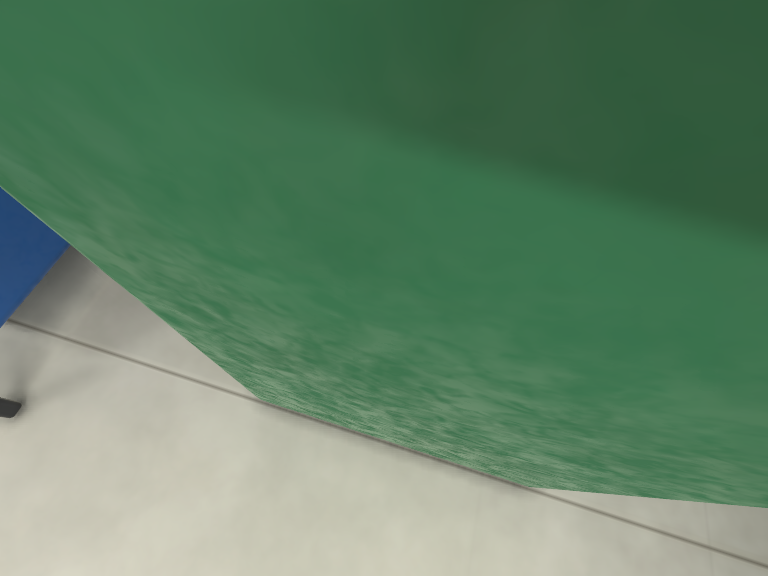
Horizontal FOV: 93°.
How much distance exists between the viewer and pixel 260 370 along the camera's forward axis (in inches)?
22.21

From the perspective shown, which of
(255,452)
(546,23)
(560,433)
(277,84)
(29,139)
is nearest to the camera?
(546,23)

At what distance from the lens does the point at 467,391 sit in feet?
1.11

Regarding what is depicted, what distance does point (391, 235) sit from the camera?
16.2 cm

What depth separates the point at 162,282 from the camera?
31.8 cm

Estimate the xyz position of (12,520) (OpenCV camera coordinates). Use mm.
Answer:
(-845, 529, 826)

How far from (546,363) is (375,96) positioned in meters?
0.20

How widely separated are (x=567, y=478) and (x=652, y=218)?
0.65 metres

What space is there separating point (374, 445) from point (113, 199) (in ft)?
2.95

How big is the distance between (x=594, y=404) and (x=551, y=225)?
0.676ft

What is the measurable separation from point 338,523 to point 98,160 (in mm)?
946

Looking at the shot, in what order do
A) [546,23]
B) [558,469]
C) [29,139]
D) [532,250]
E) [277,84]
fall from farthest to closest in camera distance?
[558,469], [29,139], [532,250], [277,84], [546,23]

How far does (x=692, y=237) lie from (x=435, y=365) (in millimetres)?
209

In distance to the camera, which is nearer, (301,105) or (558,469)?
(301,105)

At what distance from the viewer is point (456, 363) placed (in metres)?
0.28

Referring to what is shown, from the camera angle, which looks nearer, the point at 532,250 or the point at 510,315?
the point at 532,250

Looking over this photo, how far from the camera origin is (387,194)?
0.458 ft

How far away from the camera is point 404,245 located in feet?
0.54

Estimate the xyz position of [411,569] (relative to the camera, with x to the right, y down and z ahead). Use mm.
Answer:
(65, 661, 852)

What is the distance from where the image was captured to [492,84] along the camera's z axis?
0.09 m

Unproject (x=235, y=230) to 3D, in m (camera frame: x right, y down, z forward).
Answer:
(-0.081, -0.031, 0.199)

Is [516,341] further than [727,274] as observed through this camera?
Yes

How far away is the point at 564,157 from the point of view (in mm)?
105
